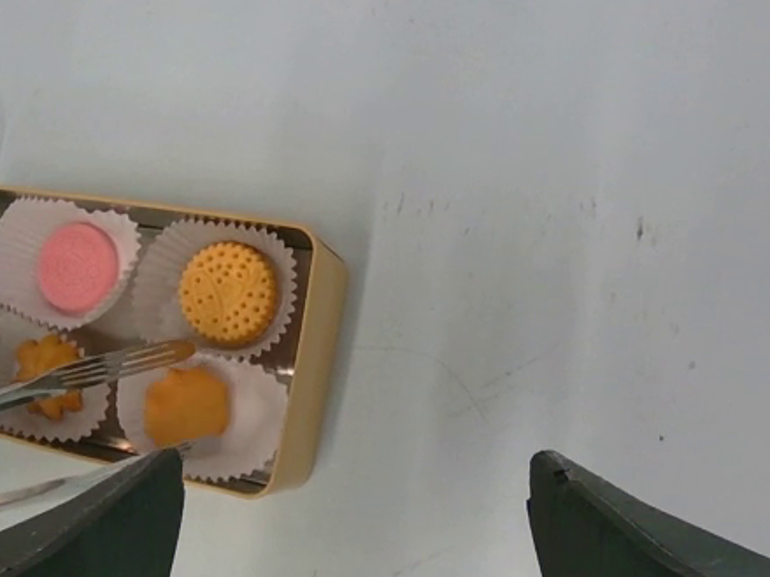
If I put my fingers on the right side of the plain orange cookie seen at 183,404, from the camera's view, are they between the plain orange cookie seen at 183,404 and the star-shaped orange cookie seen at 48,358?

No.

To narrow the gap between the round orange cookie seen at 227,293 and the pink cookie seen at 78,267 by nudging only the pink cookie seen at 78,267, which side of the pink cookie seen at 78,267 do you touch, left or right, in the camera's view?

Left.

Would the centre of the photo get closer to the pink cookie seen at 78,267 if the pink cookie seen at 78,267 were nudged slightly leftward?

No.

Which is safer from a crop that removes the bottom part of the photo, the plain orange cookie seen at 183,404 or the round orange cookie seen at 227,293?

The round orange cookie.

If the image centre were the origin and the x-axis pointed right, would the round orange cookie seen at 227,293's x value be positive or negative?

Negative.

